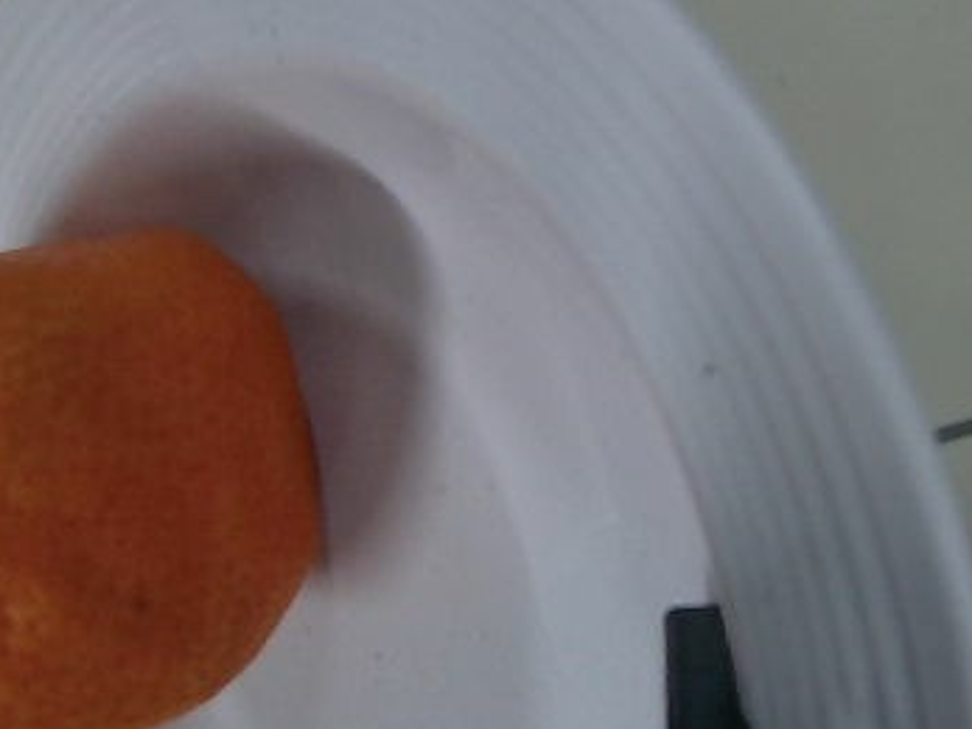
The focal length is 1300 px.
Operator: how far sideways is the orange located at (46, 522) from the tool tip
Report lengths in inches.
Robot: 3.3 to the left
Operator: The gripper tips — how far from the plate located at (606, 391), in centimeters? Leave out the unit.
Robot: 4.1
